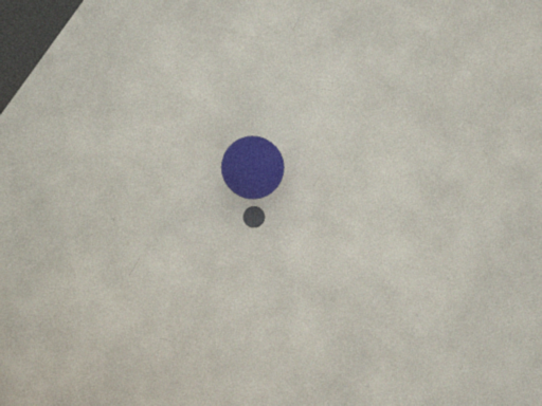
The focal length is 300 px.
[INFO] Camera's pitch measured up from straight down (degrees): 4 degrees
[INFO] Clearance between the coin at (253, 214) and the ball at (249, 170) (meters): 0.016 m
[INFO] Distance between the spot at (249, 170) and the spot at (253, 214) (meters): 0.075 m
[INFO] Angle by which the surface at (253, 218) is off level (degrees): 0 degrees
